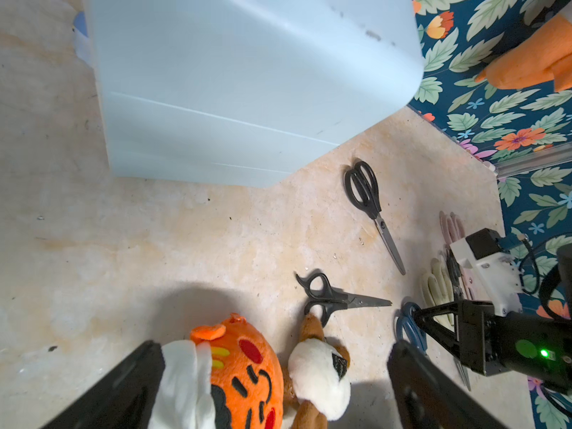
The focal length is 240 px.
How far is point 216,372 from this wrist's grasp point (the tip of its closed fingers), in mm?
80

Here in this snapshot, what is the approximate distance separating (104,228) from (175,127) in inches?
4.17

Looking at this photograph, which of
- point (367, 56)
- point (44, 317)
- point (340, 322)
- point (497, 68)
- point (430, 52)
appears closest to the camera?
point (367, 56)

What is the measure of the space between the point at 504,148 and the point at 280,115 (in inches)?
29.20

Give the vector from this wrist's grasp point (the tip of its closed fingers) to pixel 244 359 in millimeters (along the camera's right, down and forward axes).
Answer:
(-26, 41, 66)

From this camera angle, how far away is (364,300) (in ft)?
1.00

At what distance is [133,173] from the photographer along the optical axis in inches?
6.62

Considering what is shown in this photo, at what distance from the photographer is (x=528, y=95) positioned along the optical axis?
18.32 inches

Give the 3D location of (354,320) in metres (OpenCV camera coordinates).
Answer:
(0.081, 0.119, 0.290)

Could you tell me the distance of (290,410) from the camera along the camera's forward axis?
224 millimetres

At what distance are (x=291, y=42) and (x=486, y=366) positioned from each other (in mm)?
318

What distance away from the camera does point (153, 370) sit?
8.5 cm

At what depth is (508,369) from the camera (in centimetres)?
24.1

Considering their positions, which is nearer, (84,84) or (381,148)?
(84,84)

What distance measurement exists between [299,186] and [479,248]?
212mm

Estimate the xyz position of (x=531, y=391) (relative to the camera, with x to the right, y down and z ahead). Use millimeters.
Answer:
(567, 383, 567)

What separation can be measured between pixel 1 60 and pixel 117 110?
0.466ft

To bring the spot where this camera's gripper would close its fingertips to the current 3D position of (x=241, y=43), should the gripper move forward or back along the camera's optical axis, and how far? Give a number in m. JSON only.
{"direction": "back", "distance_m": 0.017}

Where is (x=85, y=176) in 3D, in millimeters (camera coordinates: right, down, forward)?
(-146, -26, 169)

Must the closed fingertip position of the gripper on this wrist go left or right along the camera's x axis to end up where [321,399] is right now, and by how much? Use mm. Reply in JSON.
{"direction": "right", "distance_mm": 32}

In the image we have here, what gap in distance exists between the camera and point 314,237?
0.28 metres

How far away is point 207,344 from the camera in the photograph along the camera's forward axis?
0.531 feet

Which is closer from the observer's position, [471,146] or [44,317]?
[44,317]

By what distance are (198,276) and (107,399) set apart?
139 millimetres

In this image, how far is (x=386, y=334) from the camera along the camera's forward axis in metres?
0.32

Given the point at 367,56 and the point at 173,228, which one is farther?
the point at 173,228

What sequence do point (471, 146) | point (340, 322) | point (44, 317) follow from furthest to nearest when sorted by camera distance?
point (471, 146) → point (340, 322) → point (44, 317)
